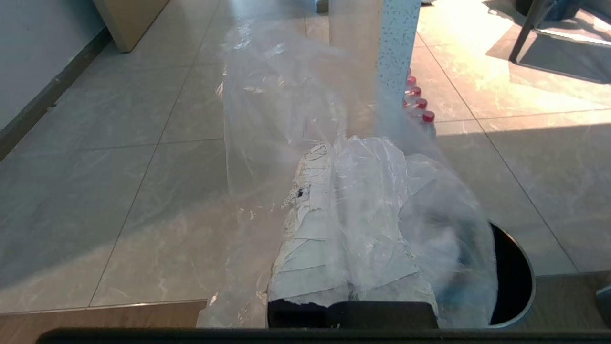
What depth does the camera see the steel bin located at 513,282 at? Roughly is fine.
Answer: 49 centimeters from the camera.
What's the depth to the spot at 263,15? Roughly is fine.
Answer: 201 centimeters.
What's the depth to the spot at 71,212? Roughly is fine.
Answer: Looks like 98 centimeters.
